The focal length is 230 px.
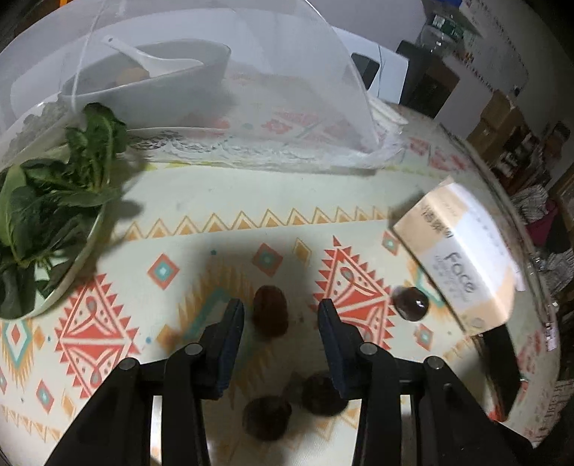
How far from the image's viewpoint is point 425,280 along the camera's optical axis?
18.1 centimetres

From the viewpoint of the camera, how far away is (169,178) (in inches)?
6.77

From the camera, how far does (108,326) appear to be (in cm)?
10.2

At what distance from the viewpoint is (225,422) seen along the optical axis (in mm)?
93

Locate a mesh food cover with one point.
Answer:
(208, 67)

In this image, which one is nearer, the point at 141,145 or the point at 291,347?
the point at 291,347

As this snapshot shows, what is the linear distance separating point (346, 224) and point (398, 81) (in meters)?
0.765

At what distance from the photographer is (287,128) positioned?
0.627 feet

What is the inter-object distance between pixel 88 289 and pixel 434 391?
0.191 m

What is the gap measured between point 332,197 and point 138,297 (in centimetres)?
17.4

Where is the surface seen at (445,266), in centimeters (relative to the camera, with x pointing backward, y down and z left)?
(-15.8, 2.6, -13.3)

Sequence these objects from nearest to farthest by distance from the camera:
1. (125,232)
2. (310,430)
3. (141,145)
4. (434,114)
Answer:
1. (310,430)
2. (125,232)
3. (141,145)
4. (434,114)

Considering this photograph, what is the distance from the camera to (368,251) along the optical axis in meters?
0.181

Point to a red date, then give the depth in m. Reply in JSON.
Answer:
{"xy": [270, 314], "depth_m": 0.120}

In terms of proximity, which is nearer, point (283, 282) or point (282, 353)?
point (282, 353)

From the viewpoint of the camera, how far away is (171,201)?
6.34 inches

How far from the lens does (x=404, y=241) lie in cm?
18.9

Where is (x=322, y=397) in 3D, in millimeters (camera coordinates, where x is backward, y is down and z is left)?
(-97, 86, -19)

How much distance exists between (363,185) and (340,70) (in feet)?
0.391
